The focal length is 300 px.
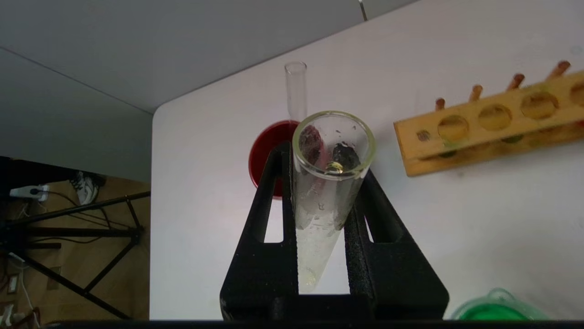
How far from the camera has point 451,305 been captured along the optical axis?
0.285m

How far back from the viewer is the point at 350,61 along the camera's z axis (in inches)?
15.58

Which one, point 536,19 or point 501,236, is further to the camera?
point 536,19

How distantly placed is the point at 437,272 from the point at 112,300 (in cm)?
171.3

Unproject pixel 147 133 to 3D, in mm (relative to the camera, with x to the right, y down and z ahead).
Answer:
(-307, -62, 635)

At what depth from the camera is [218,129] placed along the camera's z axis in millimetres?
462

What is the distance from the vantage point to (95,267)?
1.629 m

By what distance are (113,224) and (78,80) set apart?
1397 millimetres

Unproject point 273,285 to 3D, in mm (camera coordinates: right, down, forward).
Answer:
(-4, 30, 71)

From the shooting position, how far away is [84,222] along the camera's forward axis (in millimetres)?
1684

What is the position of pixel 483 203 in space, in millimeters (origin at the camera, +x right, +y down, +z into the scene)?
(196, 42, 295)

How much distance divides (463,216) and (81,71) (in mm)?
522

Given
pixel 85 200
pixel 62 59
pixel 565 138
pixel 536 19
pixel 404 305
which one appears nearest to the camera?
pixel 404 305

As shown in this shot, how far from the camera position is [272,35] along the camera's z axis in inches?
15.85

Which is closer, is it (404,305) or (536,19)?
(404,305)

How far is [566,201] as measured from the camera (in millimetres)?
268

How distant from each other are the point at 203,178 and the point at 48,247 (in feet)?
6.654

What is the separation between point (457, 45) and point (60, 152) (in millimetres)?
814

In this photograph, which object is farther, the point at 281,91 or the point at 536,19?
the point at 281,91

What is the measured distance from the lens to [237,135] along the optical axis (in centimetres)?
44.4

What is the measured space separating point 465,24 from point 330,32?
166mm

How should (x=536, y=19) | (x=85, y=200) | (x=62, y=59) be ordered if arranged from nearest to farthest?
(x=536, y=19)
(x=62, y=59)
(x=85, y=200)

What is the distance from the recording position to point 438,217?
1.012 feet
